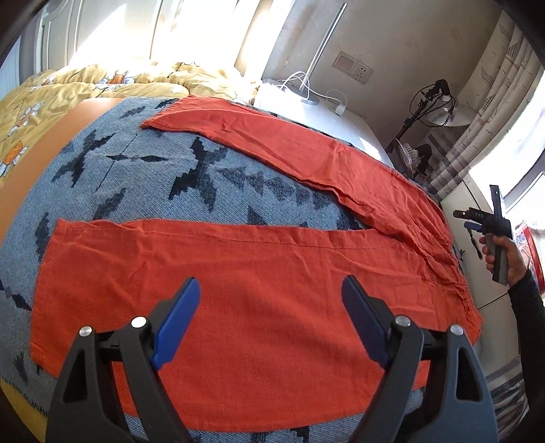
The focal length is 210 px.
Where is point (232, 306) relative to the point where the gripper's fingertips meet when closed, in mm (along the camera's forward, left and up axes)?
(50, 36, -41)

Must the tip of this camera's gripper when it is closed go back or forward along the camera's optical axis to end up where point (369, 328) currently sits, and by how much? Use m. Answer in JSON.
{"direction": "back", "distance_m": 0.055}

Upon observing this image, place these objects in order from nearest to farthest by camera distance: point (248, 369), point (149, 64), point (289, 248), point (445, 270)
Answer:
point (248, 369) < point (289, 248) < point (445, 270) < point (149, 64)

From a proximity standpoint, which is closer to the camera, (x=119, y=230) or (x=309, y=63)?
(x=119, y=230)

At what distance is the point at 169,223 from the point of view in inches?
8.00

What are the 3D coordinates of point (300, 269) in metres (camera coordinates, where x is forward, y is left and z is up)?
(0.228, -0.033, -0.050)

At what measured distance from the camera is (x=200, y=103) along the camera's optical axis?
38.2 centimetres

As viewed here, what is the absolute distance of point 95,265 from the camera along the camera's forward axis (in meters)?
0.149

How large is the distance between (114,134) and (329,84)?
0.869m

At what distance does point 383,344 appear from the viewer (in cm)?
6.1

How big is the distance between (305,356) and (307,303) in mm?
57

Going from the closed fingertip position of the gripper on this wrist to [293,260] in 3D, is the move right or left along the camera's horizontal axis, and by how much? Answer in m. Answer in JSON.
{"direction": "right", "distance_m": 0.025}

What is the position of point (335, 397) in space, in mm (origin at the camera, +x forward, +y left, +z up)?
(154, -65, -177)

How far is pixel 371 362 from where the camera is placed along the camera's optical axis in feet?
0.609

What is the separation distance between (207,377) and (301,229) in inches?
7.70

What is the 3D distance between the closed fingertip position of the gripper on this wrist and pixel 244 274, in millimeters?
79

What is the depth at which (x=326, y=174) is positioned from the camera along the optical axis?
0.354 meters

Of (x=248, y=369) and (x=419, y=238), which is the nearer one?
(x=248, y=369)

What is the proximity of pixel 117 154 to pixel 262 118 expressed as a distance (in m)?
0.283

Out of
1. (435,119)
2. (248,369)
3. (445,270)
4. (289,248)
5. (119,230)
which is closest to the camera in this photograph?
(248,369)

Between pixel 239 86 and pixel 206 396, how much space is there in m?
0.778

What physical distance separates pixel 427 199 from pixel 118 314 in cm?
70.1

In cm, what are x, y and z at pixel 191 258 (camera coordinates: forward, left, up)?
(19.1, 7.6, -3.3)

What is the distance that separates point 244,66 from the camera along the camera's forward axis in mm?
691

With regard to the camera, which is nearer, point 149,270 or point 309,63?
point 149,270

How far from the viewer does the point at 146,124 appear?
298mm

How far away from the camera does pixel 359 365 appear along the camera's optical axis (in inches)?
7.10
